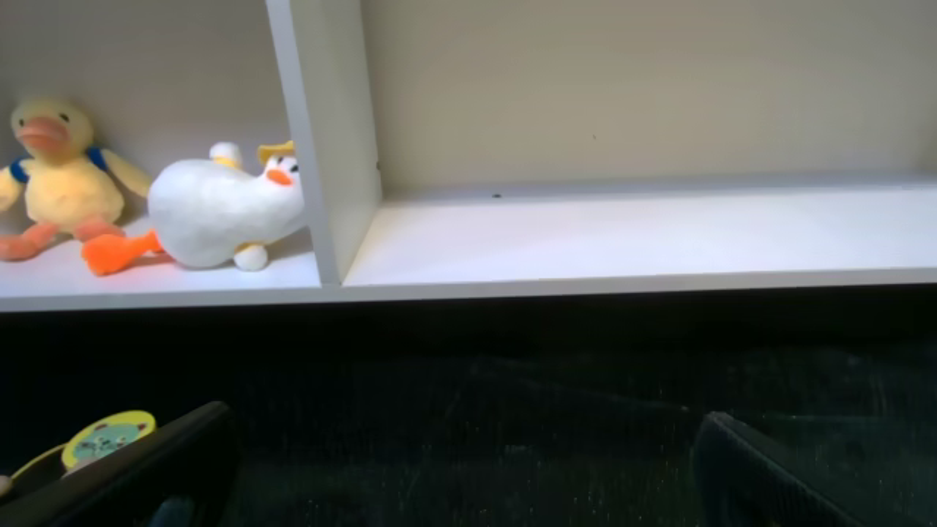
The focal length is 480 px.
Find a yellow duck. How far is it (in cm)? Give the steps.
Location: (73, 195)
Edges: (75, 107), (75, 236)
Size in pixels = 236 - 107 = 129 px
Physical size ≈ 10.6 cm
Depth = focal length * physical size / size in pixels = 480 * 10.6 / 129 = 39.4 cm
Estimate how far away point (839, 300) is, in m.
0.412
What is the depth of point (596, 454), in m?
0.294
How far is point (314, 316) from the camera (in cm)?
44.4
